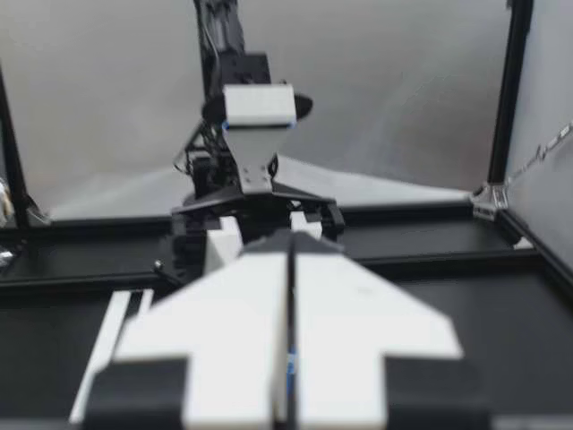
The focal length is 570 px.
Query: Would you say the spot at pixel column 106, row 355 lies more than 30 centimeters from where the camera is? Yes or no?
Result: yes
